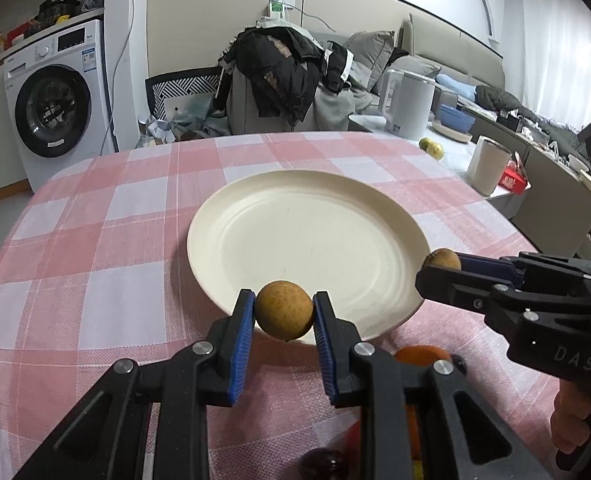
Question: Let me check the distance from the small round brown fruit near (x=284, y=311) to the pink checked tablecloth near (x=88, y=261). [millimeters] Roughly is fine.
Answer: 199 mm.

Question: Let me check the distance from the kettle near (x=409, y=102) to the cream plate near (x=247, y=201). [millimeters] Roughly is fine.
Answer: 733 mm.

Question: Let me check the distance from point (x=492, y=147) to point (x=266, y=298). [millimeters] Roughly is fine.
Answer: 659 mm.

